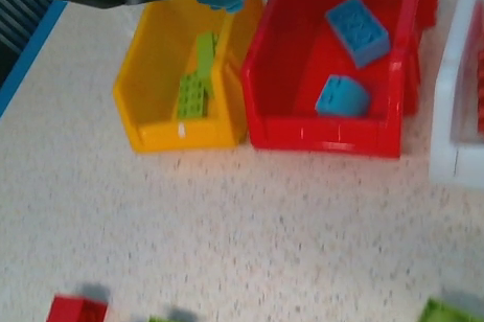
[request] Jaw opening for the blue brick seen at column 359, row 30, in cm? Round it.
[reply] Around 4 cm, I'd say.
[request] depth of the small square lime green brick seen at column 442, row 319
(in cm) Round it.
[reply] Maybe 24 cm.
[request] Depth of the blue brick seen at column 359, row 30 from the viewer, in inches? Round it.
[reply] Approximately 14 in.
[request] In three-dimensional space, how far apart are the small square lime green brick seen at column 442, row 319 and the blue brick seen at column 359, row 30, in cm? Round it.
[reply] Best guess: 25 cm.
